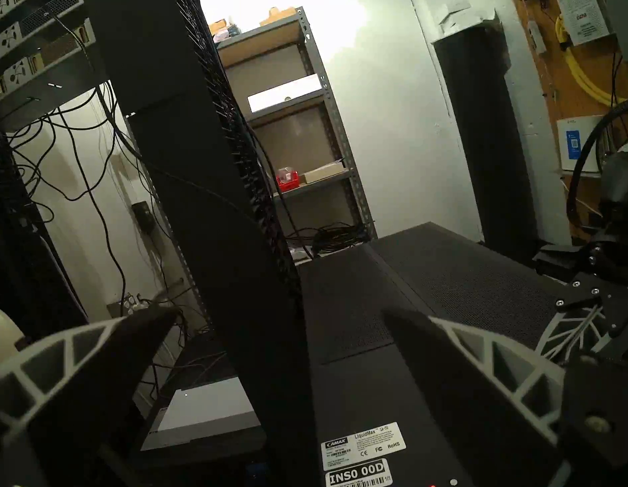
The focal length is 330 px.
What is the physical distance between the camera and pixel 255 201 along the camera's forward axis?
59.3 centimetres

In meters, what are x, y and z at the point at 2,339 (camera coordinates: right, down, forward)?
(-0.470, 0.154, 0.394)

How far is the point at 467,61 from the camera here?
1.433 metres

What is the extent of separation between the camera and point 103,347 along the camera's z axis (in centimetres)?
7.3

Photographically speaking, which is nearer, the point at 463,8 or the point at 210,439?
the point at 210,439

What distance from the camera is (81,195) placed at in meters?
1.185

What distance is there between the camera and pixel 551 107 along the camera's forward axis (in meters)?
1.234

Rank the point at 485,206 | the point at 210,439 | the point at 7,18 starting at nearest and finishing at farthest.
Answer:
the point at 7,18 < the point at 210,439 < the point at 485,206

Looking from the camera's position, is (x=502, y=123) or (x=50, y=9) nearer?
(x=50, y=9)

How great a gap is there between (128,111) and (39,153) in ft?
2.762

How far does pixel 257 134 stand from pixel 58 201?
100.9cm

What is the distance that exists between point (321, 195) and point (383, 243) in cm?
108.1

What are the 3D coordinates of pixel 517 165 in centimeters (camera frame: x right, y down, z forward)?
(101.4, -37.6, 156.6)

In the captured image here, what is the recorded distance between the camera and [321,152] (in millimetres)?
1746

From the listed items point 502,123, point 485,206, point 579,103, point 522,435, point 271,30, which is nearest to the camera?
point 522,435

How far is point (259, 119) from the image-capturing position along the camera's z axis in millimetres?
1487

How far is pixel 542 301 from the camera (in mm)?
369

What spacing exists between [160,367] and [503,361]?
4.853 feet

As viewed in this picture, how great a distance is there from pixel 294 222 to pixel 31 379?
1.756 meters

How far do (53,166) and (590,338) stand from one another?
1.459m

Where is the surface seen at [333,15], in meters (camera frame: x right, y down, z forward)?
(0.121, -1.194, 1.578)

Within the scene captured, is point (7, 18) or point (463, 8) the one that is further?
point (463, 8)

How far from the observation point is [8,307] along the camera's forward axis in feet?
2.044
